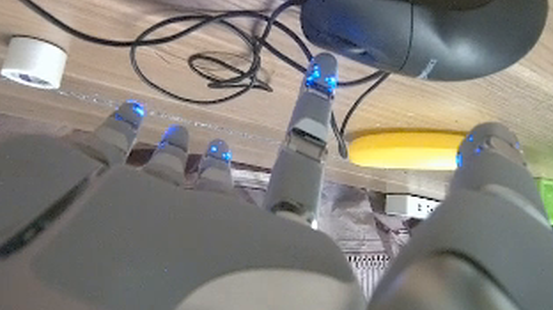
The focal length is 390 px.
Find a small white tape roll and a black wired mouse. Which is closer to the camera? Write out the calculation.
Small white tape roll: pixel (34, 57), depth ≈ 29.4 cm
Black wired mouse: pixel (436, 23), depth ≈ 15.5 cm
Depths: 15.5 < 29.4
Closer: black wired mouse
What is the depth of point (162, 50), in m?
0.287
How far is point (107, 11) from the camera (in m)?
0.238
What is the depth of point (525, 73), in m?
0.245
